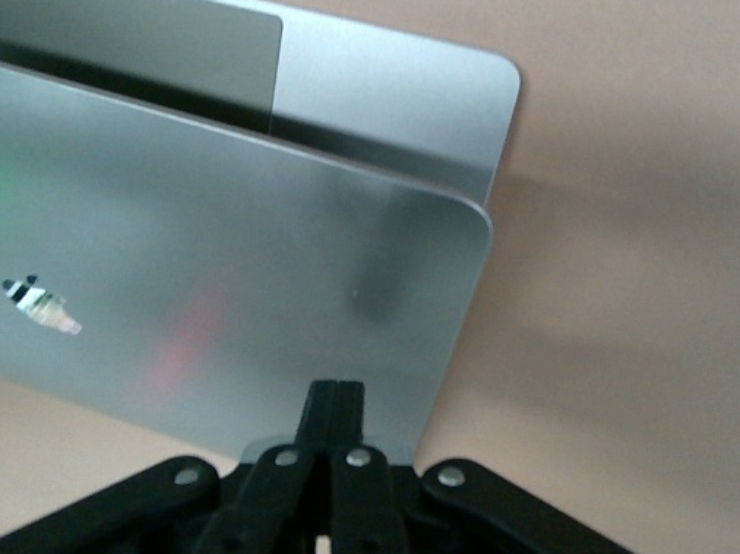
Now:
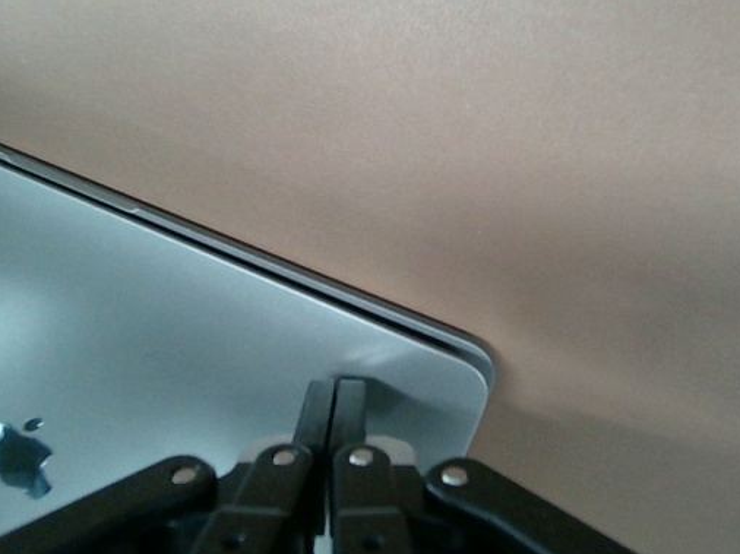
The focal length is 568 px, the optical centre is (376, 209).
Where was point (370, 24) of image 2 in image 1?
out of view
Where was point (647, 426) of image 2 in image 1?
[653, 114]
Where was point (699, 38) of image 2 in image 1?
out of view
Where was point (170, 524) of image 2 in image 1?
on the gripper
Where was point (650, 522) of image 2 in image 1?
[659, 202]
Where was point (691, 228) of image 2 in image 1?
out of view
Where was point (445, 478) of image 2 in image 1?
on the gripper
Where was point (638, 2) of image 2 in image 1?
out of view
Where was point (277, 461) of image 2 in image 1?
on the gripper
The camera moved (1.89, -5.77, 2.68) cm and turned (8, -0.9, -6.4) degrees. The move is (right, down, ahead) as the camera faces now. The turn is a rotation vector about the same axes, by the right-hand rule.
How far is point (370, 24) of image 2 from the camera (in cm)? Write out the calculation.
In image 1: out of view, so can't triangulate
Estimated depth ≈ 16.2 cm
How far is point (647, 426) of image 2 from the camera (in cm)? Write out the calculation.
In image 1: (653, 114)
Lens distortion: small
Corrected for the turn = (653, 114) rotated by (-8, 0.9, 6.4) degrees = (666, 225)
Shift in y = 225 − 426 = -201 px
Pixels from centre = 225 − 209 = 16 px
Depth = (focal length × move down − pixels from centre × move ahead) ÷ shift = (568 × (-5.77) − 16 × 2.68) ÷ (-201) = (-3277.36 − 42.88) ÷ (-201) = -3320.24 ÷ (-201) = 16.5 cm
